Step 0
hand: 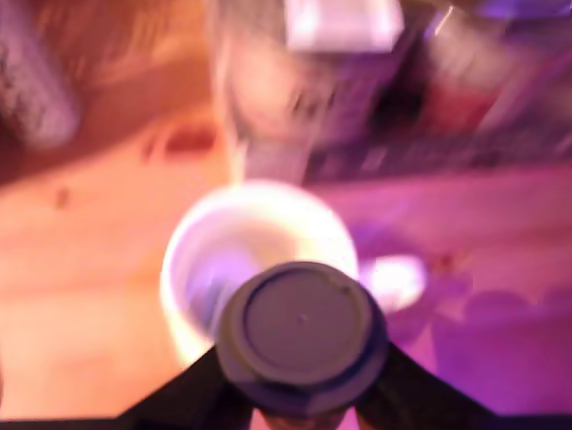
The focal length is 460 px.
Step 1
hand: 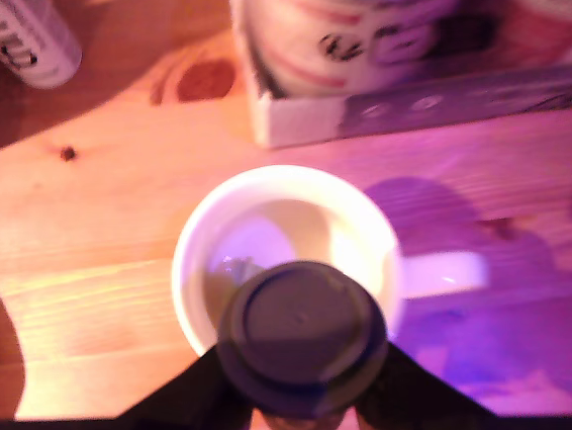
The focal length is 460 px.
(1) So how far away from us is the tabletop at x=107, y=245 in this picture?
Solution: Around 25.5 centimetres.
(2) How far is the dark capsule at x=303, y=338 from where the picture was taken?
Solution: Around 8.1 centimetres.
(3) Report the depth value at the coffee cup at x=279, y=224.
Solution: Around 20.7 centimetres.
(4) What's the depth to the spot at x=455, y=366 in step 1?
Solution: Around 23.9 centimetres.
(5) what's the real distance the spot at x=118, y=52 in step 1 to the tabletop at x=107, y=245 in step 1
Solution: Around 12.2 centimetres.
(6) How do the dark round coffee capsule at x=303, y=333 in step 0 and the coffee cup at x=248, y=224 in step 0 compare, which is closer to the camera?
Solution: The dark round coffee capsule.
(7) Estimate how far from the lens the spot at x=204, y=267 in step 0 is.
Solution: Around 22.1 centimetres.
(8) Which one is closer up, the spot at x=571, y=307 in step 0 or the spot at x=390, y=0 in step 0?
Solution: The spot at x=390, y=0 in step 0.
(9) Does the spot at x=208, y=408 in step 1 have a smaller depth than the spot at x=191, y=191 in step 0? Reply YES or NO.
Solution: YES.
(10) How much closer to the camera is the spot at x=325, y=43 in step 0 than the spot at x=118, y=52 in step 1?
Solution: 7.5 centimetres.
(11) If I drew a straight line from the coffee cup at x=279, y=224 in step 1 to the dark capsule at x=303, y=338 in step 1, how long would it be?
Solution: Around 12.8 centimetres.
